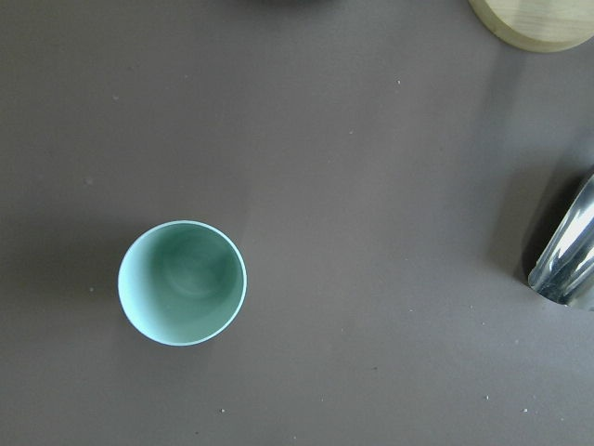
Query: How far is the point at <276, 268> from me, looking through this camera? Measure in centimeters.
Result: ~34.9 centimeters
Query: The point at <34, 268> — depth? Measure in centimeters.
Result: ~32.9 centimeters
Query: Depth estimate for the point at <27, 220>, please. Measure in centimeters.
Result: ~32.6 centimeters
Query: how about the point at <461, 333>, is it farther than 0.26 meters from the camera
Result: yes
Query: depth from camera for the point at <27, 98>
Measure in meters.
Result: ~0.320 meters
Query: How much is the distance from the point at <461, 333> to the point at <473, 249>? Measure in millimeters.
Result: ~73 millimeters
